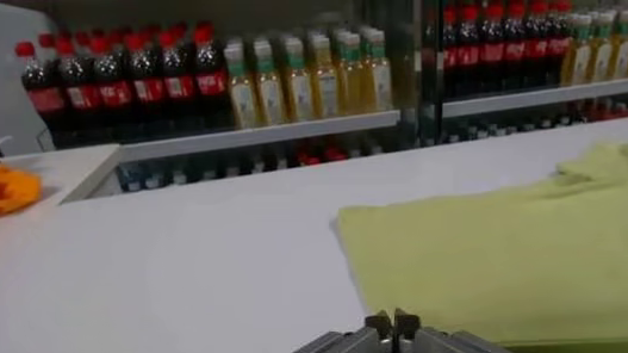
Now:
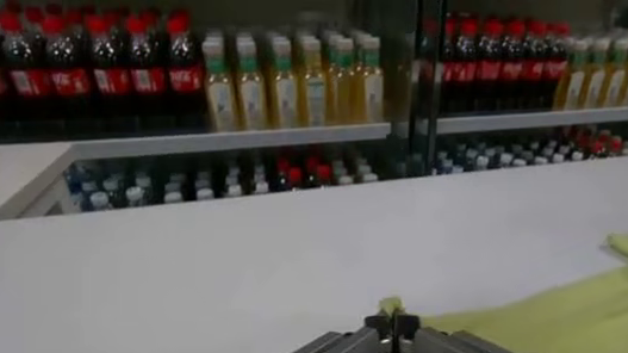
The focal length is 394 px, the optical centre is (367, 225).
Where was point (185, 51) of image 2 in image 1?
[209, 58]
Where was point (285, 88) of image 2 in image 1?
[300, 85]
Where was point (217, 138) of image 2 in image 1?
[242, 135]
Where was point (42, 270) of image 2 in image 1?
[108, 233]
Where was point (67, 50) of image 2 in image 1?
[111, 66]
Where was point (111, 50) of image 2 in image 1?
[147, 63]
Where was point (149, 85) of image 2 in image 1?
[180, 91]
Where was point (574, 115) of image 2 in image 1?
[583, 89]
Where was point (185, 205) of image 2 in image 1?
[214, 183]
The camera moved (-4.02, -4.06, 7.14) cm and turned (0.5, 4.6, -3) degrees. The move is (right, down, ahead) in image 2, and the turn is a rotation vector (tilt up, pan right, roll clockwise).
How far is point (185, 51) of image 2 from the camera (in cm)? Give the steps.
Same point in image 1: (209, 58)
Lens distortion: small
With the camera's turn undone = (209, 58) rotated by (-0.5, -4.6, 3) degrees = (181, 47)
Shift in x = 181 - 185 = -4 px, too small to triangulate
Depth by eye ≈ 80.9 cm
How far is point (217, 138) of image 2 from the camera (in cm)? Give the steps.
Same point in image 1: (242, 135)
Lens distortion: small
With the camera's turn undone = (242, 135) rotated by (-0.5, -4.6, 3) degrees = (212, 129)
Shift in y = 129 - 138 = -9 px, too small to triangulate
Depth by eye ≈ 87.5 cm
